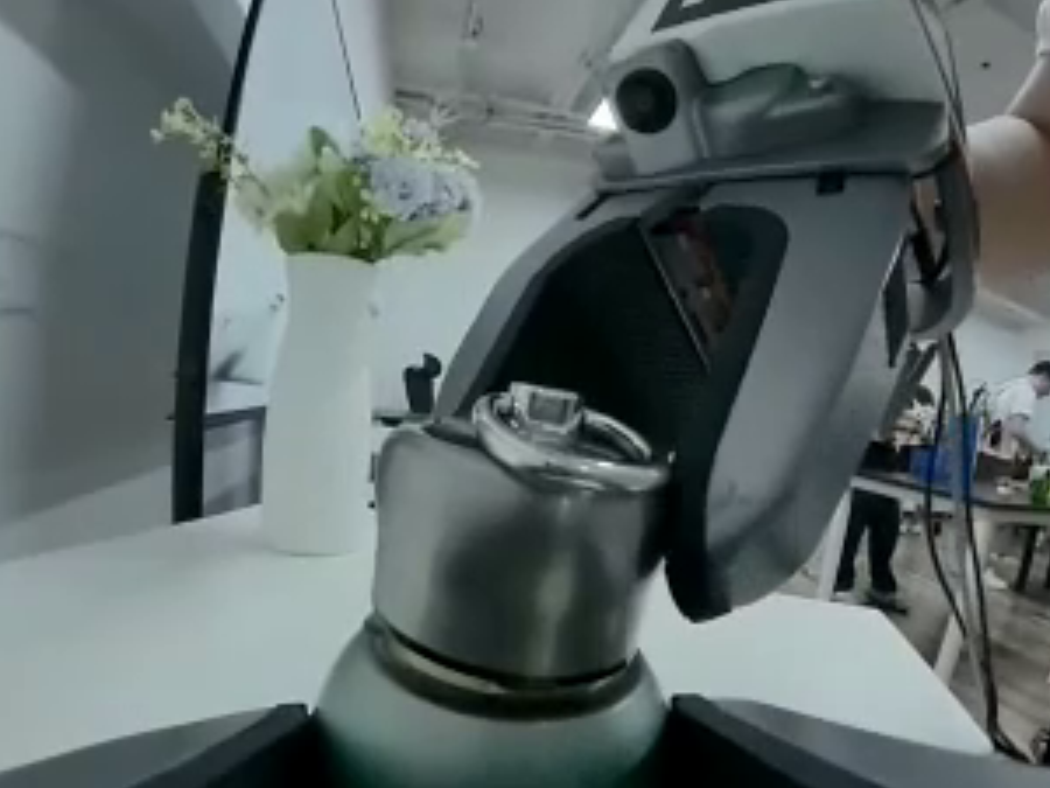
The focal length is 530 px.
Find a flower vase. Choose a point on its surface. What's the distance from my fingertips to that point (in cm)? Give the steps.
Where the fingertips would meet: at (524, 682), depth ≈ 11.0 cm
Flower vase: at (320, 401), depth ≈ 41.3 cm
Ahead = object depth − fingertip depth = 41.3 − 11.0 = 30.3 cm
Right of the fingertips ≈ -14.3 cm
Down from the fingertips ≈ -8.5 cm
Distance = √(ahead² + right² + down²) = √(30.3² + (-14.3)² + (-8.5)²) = 34.6 cm
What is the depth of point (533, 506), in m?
0.077
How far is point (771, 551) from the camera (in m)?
0.073
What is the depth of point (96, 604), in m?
0.274
